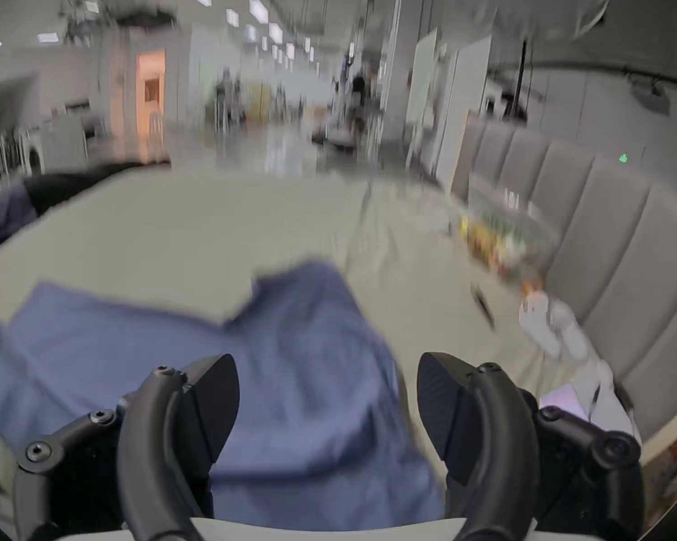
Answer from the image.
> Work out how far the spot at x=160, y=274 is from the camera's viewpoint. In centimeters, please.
It's about 40.1 cm away.
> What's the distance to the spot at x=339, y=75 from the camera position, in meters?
The camera is 3.105 m from the spot at x=339, y=75.
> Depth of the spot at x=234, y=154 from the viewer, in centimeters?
Roughly 343.2 cm.
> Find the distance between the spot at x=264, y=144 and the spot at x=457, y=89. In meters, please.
Looks like 3.350 m.
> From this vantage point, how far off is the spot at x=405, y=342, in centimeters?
36.9 cm.
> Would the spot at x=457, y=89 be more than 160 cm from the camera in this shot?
Yes
